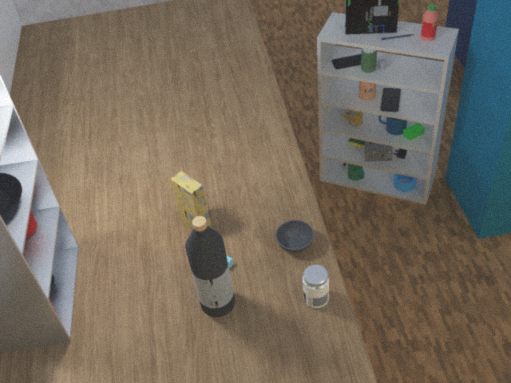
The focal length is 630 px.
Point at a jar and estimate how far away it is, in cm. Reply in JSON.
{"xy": [315, 286], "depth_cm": 148.5}
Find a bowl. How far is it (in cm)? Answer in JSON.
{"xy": [295, 236], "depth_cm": 171.2}
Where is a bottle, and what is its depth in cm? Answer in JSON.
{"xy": [210, 269], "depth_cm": 142.2}
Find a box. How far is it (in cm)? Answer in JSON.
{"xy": [189, 199], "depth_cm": 164.9}
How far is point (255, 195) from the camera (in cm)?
184.0
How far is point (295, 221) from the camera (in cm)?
170.2
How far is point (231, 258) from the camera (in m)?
1.652
